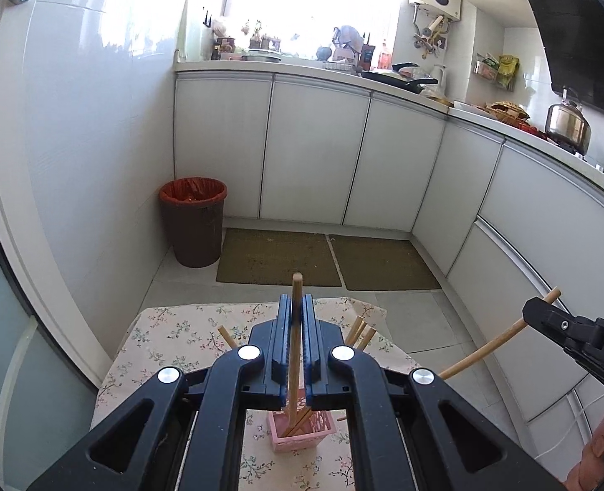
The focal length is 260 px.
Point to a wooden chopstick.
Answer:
(296, 283)

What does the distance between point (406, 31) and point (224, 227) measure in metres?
1.655

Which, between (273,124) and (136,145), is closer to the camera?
(136,145)

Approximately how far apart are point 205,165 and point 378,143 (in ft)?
2.487

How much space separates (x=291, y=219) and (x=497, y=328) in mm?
1008

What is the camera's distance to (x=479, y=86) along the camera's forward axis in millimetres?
1036

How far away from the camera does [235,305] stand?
0.514 metres

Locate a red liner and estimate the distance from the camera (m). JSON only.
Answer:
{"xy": [194, 190], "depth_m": 0.989}

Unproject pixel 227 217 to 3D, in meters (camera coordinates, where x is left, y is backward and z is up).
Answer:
(0.356, -1.187, 0.133)

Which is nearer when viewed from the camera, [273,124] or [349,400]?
[349,400]

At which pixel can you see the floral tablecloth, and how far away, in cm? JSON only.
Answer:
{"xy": [181, 334], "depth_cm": 43.5}

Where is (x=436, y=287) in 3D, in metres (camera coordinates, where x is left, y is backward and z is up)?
(-0.637, -1.088, -0.202)

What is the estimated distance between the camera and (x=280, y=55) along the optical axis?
3.949 ft

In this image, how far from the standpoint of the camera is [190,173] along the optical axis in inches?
40.33

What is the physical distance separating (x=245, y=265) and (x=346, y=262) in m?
0.446

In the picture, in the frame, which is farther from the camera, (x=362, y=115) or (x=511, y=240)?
(x=362, y=115)

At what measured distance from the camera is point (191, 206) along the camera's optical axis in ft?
2.640

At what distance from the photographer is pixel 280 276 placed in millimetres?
1017

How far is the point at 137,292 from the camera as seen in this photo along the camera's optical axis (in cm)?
73.5

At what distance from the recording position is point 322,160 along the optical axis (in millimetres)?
1058

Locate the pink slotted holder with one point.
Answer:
(303, 433)
